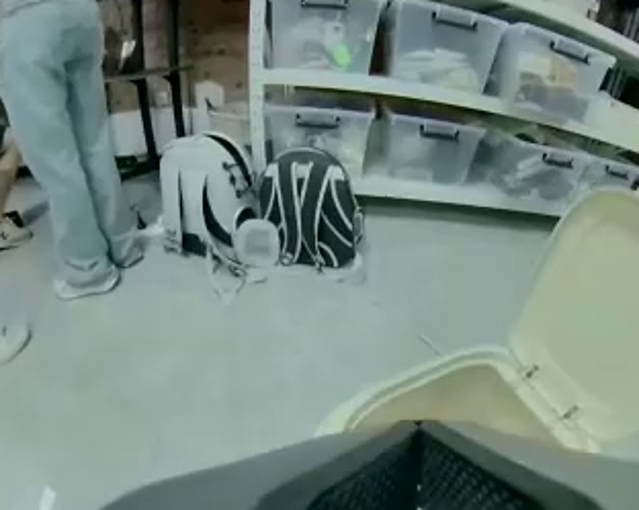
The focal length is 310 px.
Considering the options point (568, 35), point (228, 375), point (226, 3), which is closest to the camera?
point (228, 375)

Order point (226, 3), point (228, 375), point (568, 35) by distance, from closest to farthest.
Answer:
point (228, 375) → point (568, 35) → point (226, 3)

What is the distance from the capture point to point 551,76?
0.837 m

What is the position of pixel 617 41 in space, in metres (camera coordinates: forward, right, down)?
(0.720, 1.119, -0.904)

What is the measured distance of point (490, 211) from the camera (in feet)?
4.733

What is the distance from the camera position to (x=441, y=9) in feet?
2.705

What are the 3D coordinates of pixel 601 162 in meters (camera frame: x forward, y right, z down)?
(0.999, 1.249, -0.449)

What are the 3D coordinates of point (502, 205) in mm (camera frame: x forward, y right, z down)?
(1240, 830, -237)

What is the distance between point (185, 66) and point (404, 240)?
1262 millimetres

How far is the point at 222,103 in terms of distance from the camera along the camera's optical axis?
1.722 metres

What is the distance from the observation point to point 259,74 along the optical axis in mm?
1074

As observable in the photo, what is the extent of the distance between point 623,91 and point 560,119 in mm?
985

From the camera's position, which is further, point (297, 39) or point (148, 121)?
point (148, 121)

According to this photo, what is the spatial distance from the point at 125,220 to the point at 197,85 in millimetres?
1031

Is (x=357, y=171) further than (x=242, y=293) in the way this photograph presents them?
Yes

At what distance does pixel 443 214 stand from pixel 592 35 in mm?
1043

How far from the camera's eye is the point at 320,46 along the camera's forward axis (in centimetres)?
103.8

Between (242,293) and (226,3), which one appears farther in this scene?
(226,3)

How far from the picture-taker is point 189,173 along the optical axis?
3.182ft

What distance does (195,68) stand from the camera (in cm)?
162.9

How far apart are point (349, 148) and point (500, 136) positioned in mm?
655

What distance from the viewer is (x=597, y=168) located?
1022 millimetres

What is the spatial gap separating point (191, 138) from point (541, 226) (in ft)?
5.376
